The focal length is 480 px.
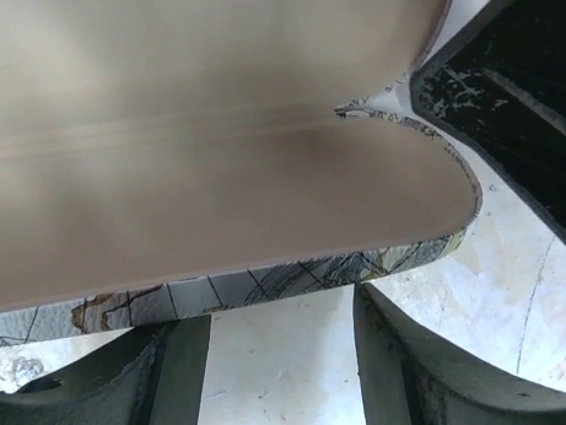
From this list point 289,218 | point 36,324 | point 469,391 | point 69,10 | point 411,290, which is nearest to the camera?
point 469,391

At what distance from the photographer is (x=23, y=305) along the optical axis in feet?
0.31

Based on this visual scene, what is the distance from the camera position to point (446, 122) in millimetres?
133

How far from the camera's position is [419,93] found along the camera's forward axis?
0.14 meters

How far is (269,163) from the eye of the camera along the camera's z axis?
138mm

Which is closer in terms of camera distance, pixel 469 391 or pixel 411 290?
pixel 469 391

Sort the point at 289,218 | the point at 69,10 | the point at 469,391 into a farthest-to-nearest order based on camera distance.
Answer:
1. the point at 69,10
2. the point at 289,218
3. the point at 469,391

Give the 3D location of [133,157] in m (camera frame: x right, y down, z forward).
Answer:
(-0.044, -0.016, 0.140)

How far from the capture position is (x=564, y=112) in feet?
0.32

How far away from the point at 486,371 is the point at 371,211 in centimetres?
4.9

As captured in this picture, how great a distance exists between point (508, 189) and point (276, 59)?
0.09 metres

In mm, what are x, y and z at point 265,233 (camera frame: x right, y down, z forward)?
(-4, 5, 112)

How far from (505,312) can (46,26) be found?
0.17 meters

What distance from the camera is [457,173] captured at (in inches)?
5.09

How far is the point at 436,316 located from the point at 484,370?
0.286ft

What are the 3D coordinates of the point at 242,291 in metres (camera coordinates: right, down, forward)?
(-0.009, 0.017, 0.102)

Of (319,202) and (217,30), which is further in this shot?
(217,30)

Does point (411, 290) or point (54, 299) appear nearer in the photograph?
point (54, 299)

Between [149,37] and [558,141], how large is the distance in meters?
0.11

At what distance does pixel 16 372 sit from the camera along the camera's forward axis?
0.14 m

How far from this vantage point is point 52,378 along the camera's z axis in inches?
3.03

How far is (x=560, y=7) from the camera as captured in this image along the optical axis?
89 millimetres

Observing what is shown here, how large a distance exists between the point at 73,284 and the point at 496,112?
0.10 metres
